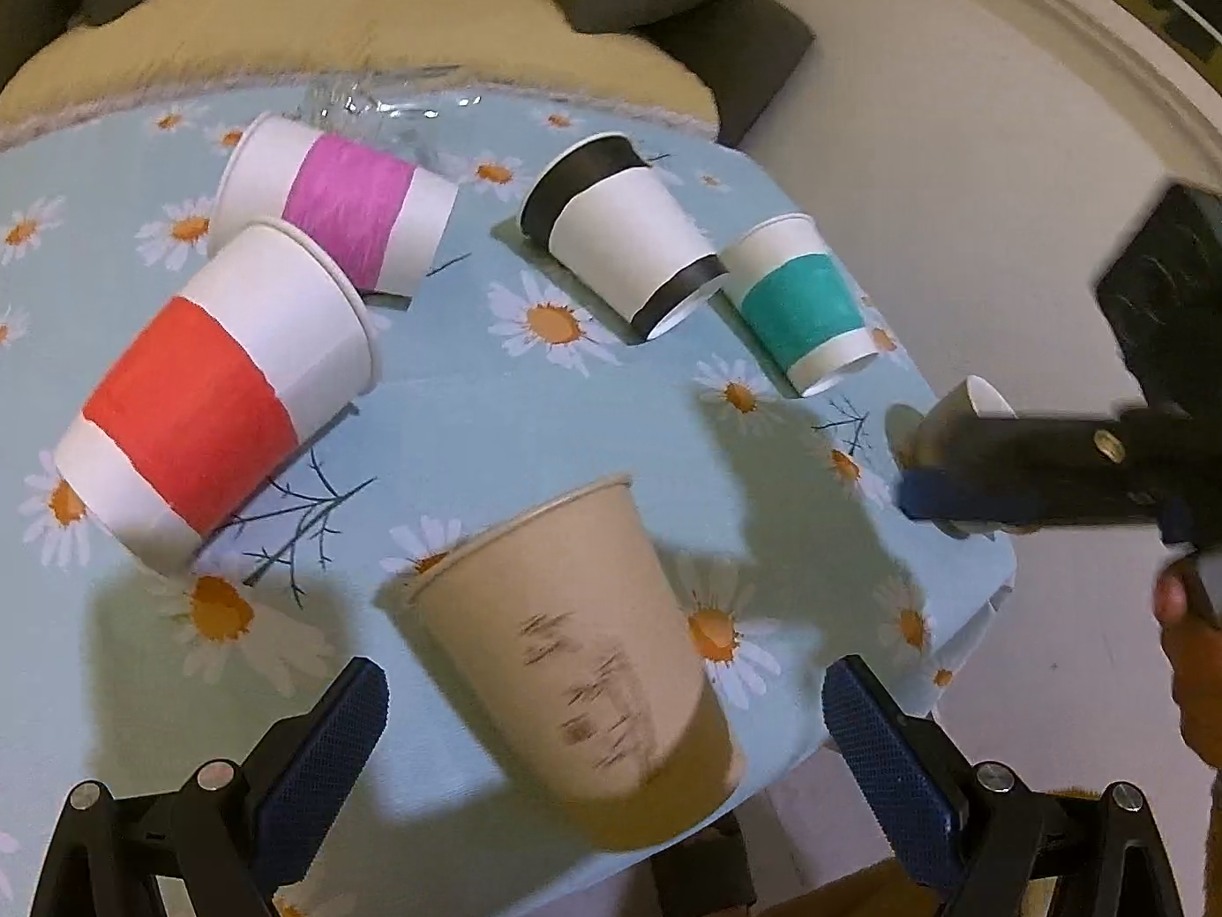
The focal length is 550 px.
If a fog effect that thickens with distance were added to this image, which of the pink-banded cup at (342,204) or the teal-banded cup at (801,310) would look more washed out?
the teal-banded cup
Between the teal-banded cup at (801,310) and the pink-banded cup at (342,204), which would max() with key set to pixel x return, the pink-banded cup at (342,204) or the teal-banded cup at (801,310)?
the teal-banded cup
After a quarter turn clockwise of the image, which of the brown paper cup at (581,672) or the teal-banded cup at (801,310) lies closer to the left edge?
the brown paper cup
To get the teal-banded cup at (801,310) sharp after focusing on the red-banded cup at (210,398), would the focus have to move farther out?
yes
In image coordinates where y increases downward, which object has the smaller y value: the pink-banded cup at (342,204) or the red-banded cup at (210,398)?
the pink-banded cup
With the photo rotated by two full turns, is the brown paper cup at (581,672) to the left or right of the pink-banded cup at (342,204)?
right
